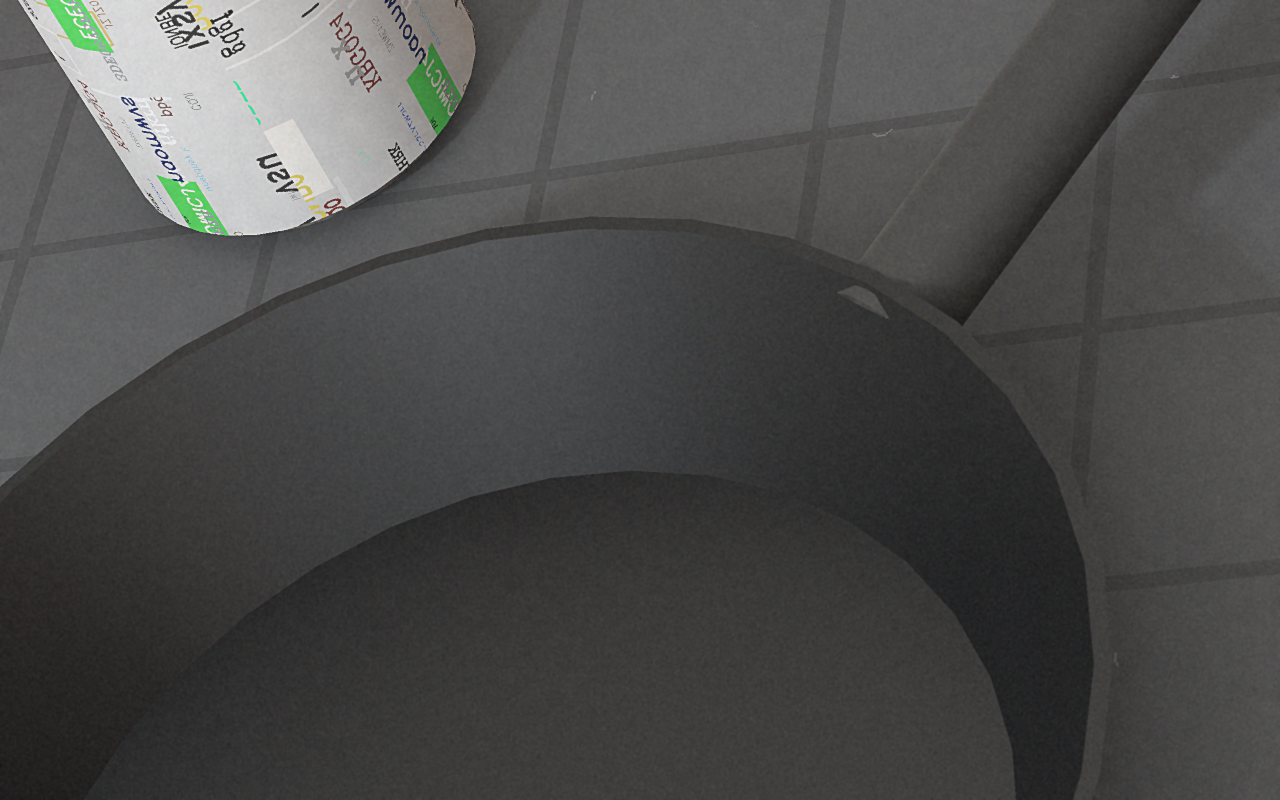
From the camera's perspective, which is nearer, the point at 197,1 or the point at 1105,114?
the point at 1105,114

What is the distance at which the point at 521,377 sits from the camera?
750mm

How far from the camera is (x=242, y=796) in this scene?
0.73 meters

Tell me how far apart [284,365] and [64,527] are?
0.05m

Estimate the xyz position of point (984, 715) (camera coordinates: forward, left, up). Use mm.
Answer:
(685, -59, -54)

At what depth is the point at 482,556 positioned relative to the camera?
0.75m

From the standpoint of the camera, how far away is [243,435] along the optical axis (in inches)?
29.73

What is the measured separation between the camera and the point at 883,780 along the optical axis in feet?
2.24

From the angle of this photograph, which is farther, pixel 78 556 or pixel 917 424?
pixel 78 556

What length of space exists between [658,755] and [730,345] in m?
0.08

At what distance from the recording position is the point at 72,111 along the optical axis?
88.3 centimetres

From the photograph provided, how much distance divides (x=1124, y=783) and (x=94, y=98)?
0.27 m

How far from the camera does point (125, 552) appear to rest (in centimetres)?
75.2

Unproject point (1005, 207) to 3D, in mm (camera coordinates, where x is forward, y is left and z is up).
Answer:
(704, -64, 34)

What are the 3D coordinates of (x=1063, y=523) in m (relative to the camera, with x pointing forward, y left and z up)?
(0.655, -0.069, -0.020)

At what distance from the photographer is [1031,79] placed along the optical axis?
2.323ft

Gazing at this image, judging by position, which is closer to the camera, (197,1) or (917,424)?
(917,424)

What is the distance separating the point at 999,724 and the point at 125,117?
0.773 ft

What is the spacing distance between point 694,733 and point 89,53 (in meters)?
0.20

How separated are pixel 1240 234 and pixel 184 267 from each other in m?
0.23

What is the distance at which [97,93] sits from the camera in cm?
80.8
